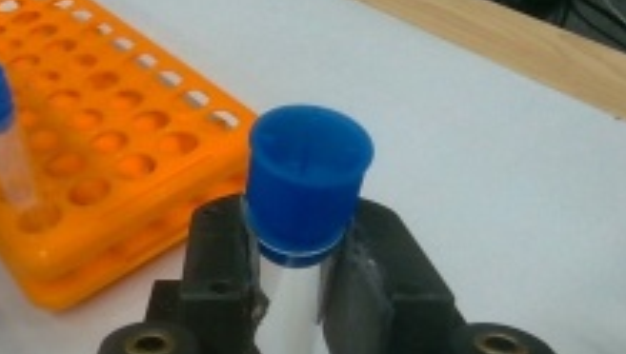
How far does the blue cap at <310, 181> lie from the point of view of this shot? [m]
0.068 m
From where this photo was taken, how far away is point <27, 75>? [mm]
305 mm
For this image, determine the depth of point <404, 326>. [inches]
3.0 in
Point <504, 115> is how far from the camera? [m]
0.363 m
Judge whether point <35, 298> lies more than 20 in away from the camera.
no
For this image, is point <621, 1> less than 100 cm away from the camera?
no
